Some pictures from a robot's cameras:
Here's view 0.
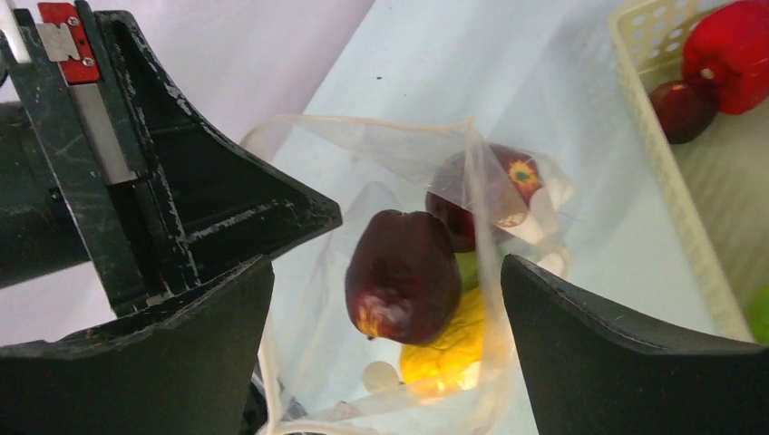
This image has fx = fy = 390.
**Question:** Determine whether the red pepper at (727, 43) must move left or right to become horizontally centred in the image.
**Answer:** left

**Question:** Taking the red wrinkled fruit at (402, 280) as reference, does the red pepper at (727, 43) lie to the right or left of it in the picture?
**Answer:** right

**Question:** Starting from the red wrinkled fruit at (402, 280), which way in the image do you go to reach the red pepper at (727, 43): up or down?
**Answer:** up

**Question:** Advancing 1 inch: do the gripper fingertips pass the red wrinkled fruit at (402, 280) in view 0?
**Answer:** no

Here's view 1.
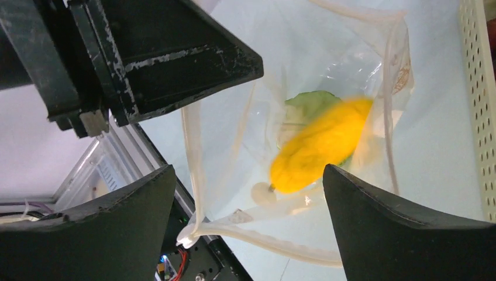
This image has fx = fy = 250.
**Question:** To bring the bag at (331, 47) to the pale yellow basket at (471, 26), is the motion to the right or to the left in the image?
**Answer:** right

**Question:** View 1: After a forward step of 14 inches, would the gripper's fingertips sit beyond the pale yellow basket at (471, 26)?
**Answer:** yes

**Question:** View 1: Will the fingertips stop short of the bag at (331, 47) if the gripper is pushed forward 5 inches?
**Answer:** yes

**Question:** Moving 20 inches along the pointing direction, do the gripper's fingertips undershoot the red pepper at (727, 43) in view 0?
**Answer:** no

